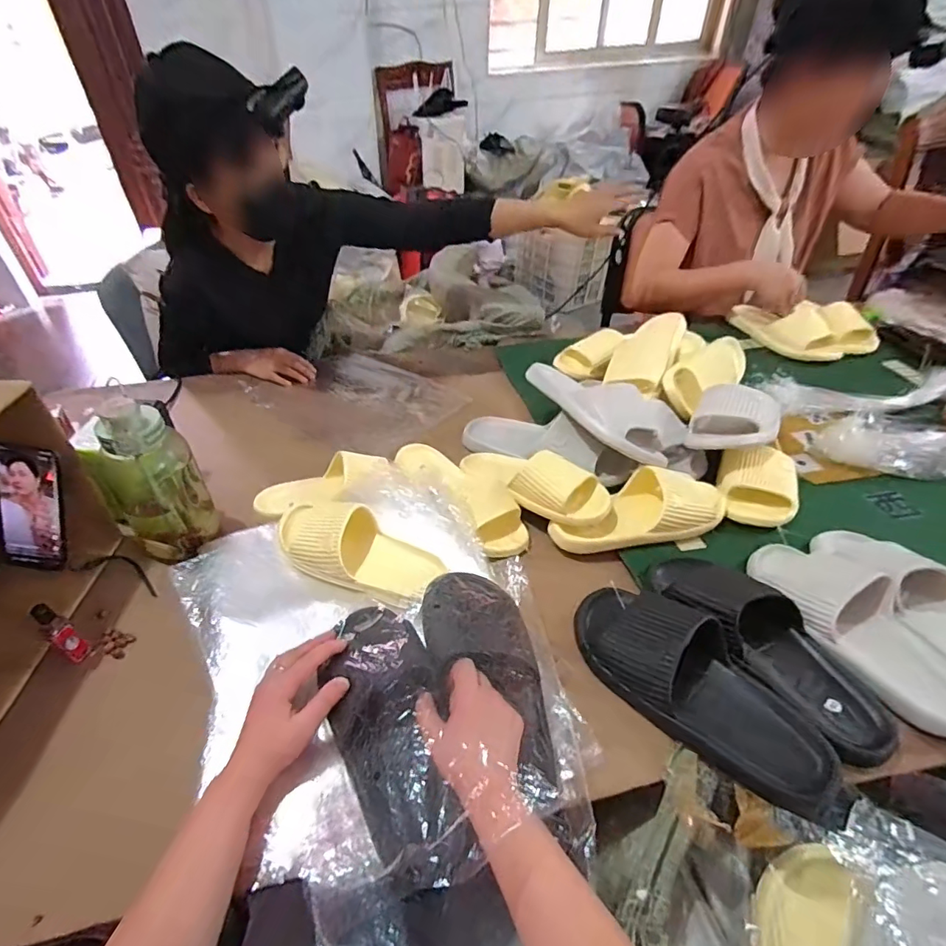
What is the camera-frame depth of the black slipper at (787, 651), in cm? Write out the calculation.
Edge pixels: (670, 559), (890, 757)
Actual size across the view ≈ 31.9 cm
Size in the image = √((890 − 670)² + (757 − 559)²) = 296 px
Focal length ≈ 510 px
Distance from the camera = focal length × actual size / size in the image = 510 × 31.9 / 296 = 55.0 cm
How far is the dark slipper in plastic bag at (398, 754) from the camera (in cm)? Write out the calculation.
Edge pixels: (362, 608), (429, 887)
Actual size across the view ≈ 26.5 cm
Size in the image = √((429 − 362)² + (887 − 608)²) = 287 px
Distance from the camera = focal length × actual size / size in the image = 510 × 26.5 / 287 = 47.1 cm
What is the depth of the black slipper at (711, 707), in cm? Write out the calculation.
Edge pixels: (581, 601), (847, 806)
Actual size across the view ≈ 34.7 cm
Size in the image = √((847 − 581)² + (806 − 601)²) = 336 px
Distance from the camera = focal length × actual size / size in the image = 510 × 34.7 / 336 = 52.7 cm
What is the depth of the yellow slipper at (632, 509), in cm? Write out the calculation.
Edge pixels: (547, 526), (724, 498)
Actual size across the view ≈ 24.8 cm
Size in the image = √((724 − 547)² + (526 − 498)²) = 179 px
Distance from the camera = focal length × actual size / size in the image = 510 × 24.8 / 179 = 70.7 cm
